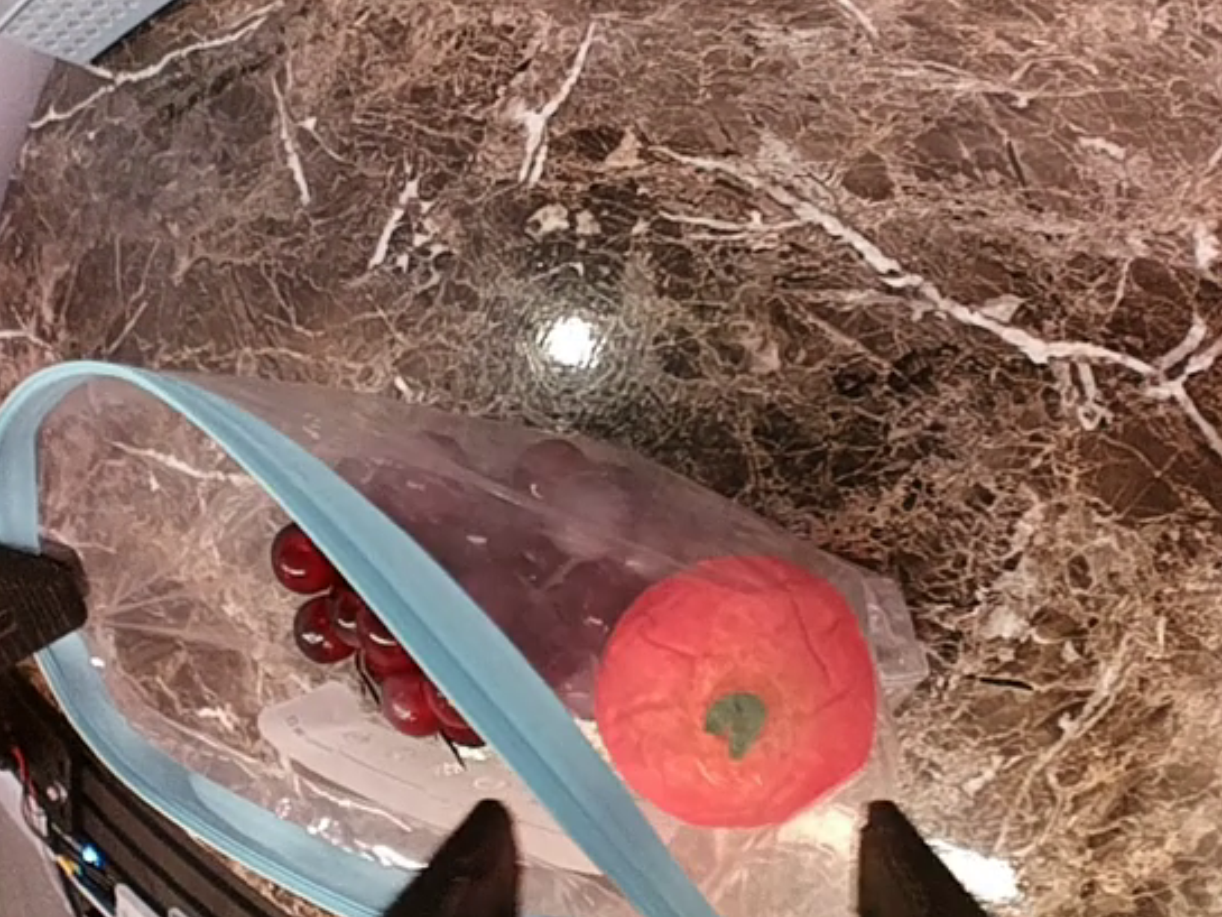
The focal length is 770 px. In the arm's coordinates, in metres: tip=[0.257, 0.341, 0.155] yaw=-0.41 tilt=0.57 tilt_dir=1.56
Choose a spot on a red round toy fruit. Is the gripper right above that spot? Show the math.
Red round toy fruit: pixel (738, 673)
Going straight down, the gripper lands at: (749, 741)
Offset right in the picture ≈ -0.002 m
Offset up in the picture ≈ 0.013 m
Picture right, in the arm's axes = (cos(yaw), sin(yaw)) = (cos(-0.41), sin(-0.41)) = (0.917, -0.399)
Picture up, in the arm's axes = (-sin(yaw), cos(yaw)) = (0.399, 0.917)
Move = offset right × picture right + offset up × picture up = -0.002 × (0.917, -0.399) + 0.013 × (0.399, 0.917) = (0.003, 0.013) m
New position = tip + move = (0.257, 0.341) + (0.003, 0.013) = (0.260, 0.354) m
Length of the move = √(0.003² + 0.013²) = 0.013 m
Lined up (within 0.02 m)? 0.013 < 0.02, so yes
